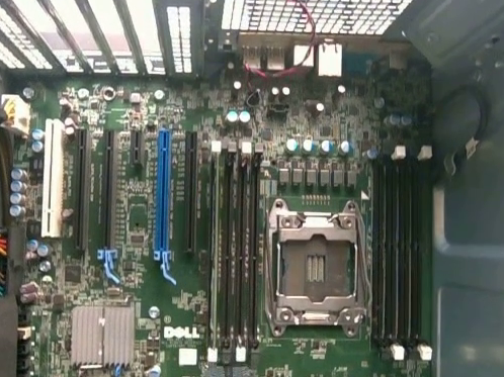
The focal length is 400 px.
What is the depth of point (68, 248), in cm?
30.3
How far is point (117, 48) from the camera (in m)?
0.265
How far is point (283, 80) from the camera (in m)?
0.310
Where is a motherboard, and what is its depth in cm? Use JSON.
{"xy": [204, 251], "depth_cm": 30.5}
